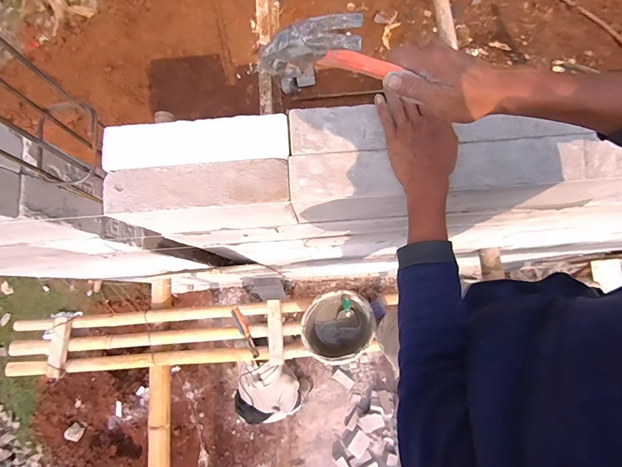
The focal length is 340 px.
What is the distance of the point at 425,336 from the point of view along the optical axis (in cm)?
38.8

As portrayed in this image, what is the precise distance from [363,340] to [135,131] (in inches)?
45.96

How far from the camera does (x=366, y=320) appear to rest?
139.7 cm

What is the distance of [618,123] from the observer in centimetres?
35.5

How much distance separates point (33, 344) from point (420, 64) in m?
1.876

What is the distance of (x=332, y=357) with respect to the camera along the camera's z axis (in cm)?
127.8

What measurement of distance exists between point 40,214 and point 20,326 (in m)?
1.342

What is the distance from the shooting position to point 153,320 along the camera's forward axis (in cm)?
150.8

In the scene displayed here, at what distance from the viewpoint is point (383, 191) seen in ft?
1.737

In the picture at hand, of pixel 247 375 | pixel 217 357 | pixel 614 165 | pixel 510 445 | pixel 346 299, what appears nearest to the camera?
pixel 510 445

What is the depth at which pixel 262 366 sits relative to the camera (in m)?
1.837

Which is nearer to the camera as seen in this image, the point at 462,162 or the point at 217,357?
the point at 462,162

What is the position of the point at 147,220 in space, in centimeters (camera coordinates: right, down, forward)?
(-28.5, -2.3, 59.3)

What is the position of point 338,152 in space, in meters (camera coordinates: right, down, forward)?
(0.044, -0.127, 0.537)

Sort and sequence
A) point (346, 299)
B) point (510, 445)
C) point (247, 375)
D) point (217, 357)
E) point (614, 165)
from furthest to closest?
point (247, 375), point (217, 357), point (346, 299), point (614, 165), point (510, 445)

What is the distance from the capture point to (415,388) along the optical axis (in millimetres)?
348

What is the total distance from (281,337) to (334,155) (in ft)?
3.603

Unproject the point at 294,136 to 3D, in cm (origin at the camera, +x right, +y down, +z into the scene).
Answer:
(-2.7, -15.4, 54.1)

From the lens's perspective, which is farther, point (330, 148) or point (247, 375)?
point (247, 375)

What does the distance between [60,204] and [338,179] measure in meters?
0.498

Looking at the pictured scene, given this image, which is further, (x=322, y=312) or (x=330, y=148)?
(x=322, y=312)

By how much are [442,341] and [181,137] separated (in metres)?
0.478

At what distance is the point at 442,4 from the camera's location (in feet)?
6.095
